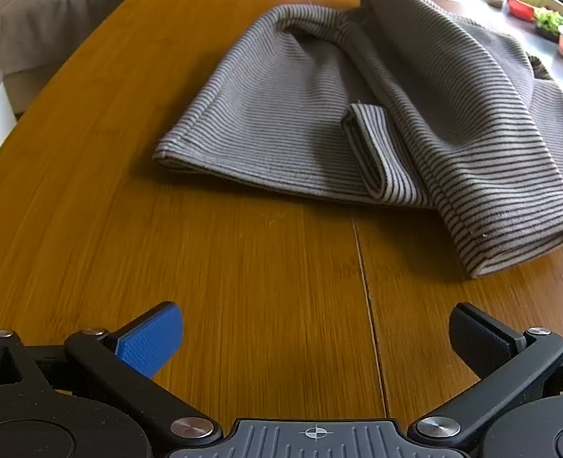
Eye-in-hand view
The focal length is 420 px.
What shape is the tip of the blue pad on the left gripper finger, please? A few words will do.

Rounded

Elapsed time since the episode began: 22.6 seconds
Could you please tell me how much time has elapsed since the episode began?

22.6 seconds

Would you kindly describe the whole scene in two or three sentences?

A striped grey and dark fabric item lies loosely spread across the top of a brown wooden surface with a thin seam running through it. A black two-fingered gripper reaches in from the bottom edge, and one of its fingers has a blue pad. Small red and green items are partly visible in the top right corner.

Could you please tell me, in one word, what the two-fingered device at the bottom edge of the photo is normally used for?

Gripping

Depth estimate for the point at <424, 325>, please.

18.4 cm

